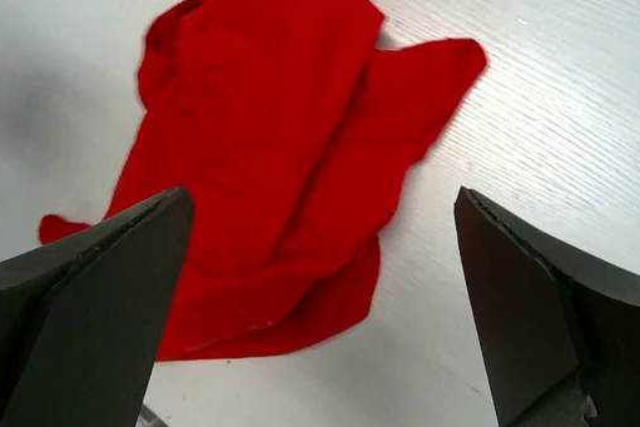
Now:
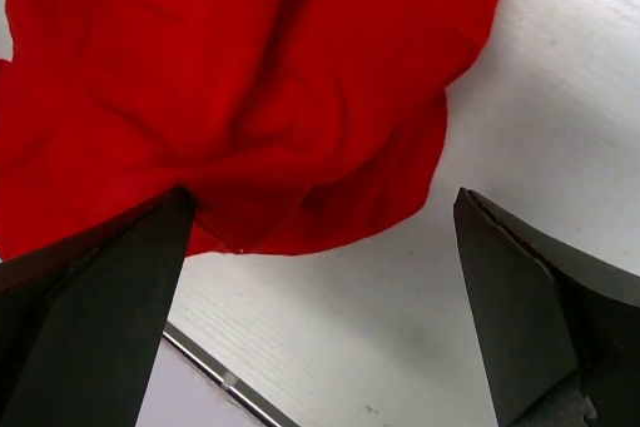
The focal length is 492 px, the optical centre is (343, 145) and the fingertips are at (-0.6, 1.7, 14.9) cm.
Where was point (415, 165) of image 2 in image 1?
[362, 285]
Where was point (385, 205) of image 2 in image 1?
[344, 312]
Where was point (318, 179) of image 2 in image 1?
[317, 274]
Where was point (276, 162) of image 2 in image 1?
[297, 266]
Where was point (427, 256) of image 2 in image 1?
[371, 356]
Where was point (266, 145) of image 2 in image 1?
[289, 259]
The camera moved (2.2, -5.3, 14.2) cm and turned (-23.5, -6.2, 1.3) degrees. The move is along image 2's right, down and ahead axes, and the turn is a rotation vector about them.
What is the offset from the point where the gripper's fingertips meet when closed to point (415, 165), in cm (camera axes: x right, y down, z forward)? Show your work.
Same point in image 1: (362, 285)
Lens distortion: small
With the camera's turn undone = (362, 285) rotated by (23.5, 6.2, -1.3) degrees = (416, 78)
Shift in y = 78 - 165 = -87 px
Pixels from centre = 78 - 145 = -67 px
Depth = (focal length * move down - pixels from centre * move ahead) / shift = (492 * (-5.3) - (-67) * 14.2) / (-87) = (-2607.6 - (-951.4)) / (-87) = -1656.2 / (-87) = 19.0 cm
Right of the camera = (x - centre x) * depth / focal length = (415 - 343) * 19.0 / 492 = 2.8 cm
Down from the camera = (y - centre y) * depth / focal length = (165 - 145) * 19.0 / 492 = 0.8 cm
Offset = (right, down, depth) - fingertips = (2.8, 0.8, 19.0) - (-0.6, 1.7, 14.9) = (3.4, -0.9, 4.1) cm
Would closing now pinch that exact spot? no
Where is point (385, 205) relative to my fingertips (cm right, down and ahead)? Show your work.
Same point in image 1: (344, 312)
Lens distortion: small
With the camera's turn undone = (344, 312) rotated by (23.5, 6.2, -1.3) degrees = (398, 104)
Shift in y = 104 - 205 = -101 px
Pixels from centre = 104 - 145 = -41 px
Depth = (focal length * move down - pixels from centre * move ahead) / shift = (492 * (-5.3) - (-41) * 14.2) / (-101) = (-2607.6 - (-582.2)) / (-101) = -2025.4 / (-101) = 20.1 cm
Right of the camera = (x - centre x) * depth / focal length = (385 - 343) * 20.1 / 492 = 1.7 cm
Down from the camera = (y - centre y) * depth / focal length = (205 - 145) * 20.1 / 492 = 2.5 cm
Offset = (right, down, depth) - fingertips = (1.7, 2.5, 20.1) - (-0.6, 1.7, 14.9) = (2.3, 0.8, 5.2) cm
Would closing now pinch that exact spot? no
